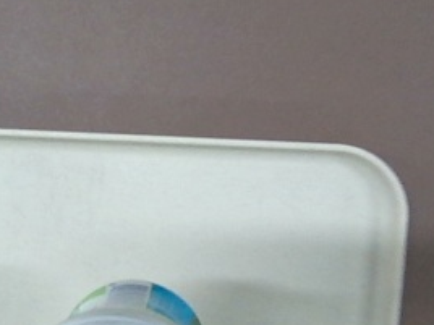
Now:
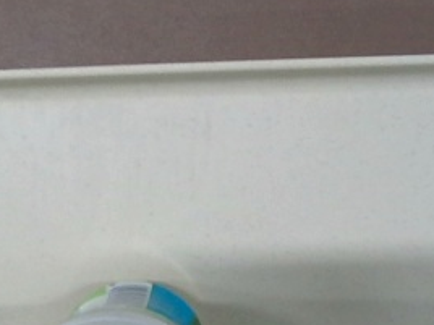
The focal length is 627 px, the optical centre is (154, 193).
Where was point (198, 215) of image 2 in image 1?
[92, 237]
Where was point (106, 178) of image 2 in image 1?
[29, 205]
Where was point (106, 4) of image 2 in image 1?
[36, 80]
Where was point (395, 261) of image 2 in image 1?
[228, 280]
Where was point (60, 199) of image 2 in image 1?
out of view
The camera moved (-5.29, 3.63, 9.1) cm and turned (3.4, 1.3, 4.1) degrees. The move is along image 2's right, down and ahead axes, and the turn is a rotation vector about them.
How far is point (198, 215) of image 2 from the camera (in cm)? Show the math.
In image 1: (92, 237)
Lens distortion: small
Corrected for the turn = (92, 237) rotated by (-3.4, -1.3, -4.1) degrees = (82, 280)
Disparity in x = 82 - 198 = -116 px
Pixels from centre = 82 - 154 = -72 px
Depth = (focal length · move right - pixels from centre · move ahead) / disparity = (627 · (-5.29) - (-72) · 9.1) / (-116) = (-3316.83 - (-655.2)) / (-116) = -2661.63 / (-116) = 22.9 cm
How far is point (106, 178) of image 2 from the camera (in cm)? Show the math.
In image 1: (29, 205)
Lens distortion: small
Corrected for the turn = (29, 205) rotated by (-3.4, -1.3, -4.1) degrees = (16, 252)
Disparity in x = 16 - 106 = -90 px
Pixels from centre = 16 - 154 = -138 px
Depth = (focal length · move right - pixels from centre · move ahead) / disparity = (627 · (-5.29) - (-138) · 9.1) / (-90) = (-3316.83 - (-1255.8)) / (-90) = -2061.03 / (-90) = 22.9 cm
